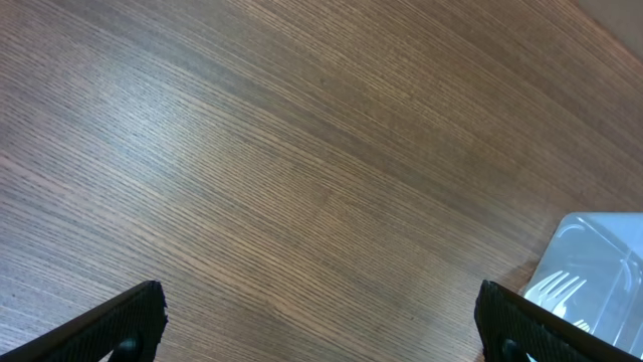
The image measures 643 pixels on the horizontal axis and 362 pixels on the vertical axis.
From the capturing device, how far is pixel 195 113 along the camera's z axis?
0.23m

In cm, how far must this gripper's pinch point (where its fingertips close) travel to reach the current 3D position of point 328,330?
17.0

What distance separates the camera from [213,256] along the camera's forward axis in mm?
230

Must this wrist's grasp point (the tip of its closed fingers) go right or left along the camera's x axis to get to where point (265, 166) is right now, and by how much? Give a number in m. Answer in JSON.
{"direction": "left", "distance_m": 0.041}

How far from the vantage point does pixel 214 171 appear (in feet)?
0.76

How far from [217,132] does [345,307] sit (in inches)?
6.37

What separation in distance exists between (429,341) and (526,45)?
277mm

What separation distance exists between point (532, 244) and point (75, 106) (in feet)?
1.24

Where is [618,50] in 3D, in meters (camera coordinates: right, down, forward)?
(0.296, -0.131, 0.323)

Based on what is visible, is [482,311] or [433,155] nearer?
[482,311]

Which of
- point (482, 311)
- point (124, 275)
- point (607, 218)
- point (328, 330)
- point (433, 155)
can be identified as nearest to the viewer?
point (482, 311)

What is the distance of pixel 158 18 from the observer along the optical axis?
0.749 feet

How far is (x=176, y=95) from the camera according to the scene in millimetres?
229

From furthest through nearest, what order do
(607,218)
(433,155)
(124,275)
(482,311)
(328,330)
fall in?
(607,218) → (433,155) → (328,330) → (124,275) → (482,311)

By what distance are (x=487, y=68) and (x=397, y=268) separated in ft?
0.63

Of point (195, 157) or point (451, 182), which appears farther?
point (451, 182)

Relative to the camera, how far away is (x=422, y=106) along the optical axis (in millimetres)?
272

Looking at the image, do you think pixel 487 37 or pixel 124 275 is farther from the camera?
pixel 487 37

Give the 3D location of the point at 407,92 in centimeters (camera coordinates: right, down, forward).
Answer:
(7.0, -7.4, 26.9)

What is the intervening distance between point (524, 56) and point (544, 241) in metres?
0.17

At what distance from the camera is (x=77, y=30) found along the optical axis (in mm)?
217

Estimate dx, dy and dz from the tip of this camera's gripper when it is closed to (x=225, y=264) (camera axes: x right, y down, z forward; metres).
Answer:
(-0.068, 0.025, 0.136)

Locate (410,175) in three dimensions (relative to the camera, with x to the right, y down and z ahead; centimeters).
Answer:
(7.2, -0.5, 26.6)

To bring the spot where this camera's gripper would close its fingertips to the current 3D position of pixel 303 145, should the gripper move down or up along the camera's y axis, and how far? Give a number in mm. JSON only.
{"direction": "up", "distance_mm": 62}

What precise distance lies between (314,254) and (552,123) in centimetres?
25.2

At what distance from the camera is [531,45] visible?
300 mm

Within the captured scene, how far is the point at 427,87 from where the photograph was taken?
273 millimetres
